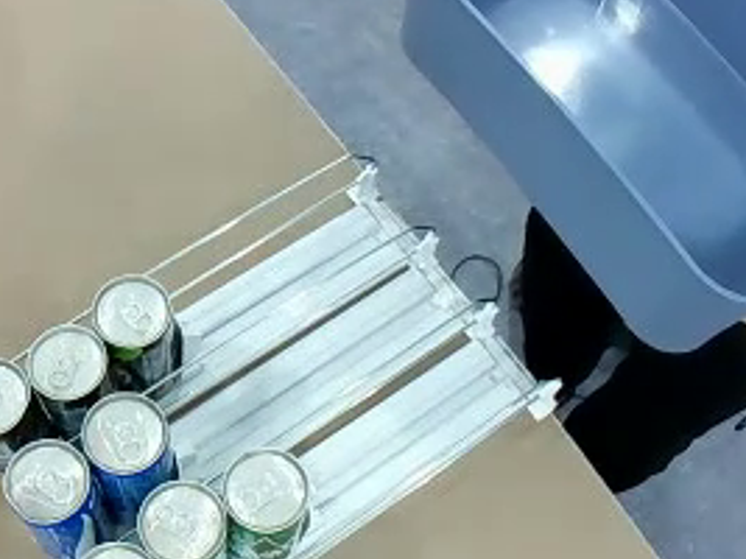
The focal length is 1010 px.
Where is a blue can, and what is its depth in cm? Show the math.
Position in the image: (129, 448)
Edges: (93, 472), (171, 453)
Apparent size = sqrt((171 - 93)^2 + (472 - 453)^2) = 80 px
True size ≈ 4.8 cm
Depth = focal length * true size / apparent size = 1010 * 4.8 / 80 = 60.6 cm
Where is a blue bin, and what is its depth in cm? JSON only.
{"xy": [663, 90], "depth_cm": 58.8}
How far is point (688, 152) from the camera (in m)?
0.573
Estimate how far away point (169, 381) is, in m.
0.724
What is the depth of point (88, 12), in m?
0.884
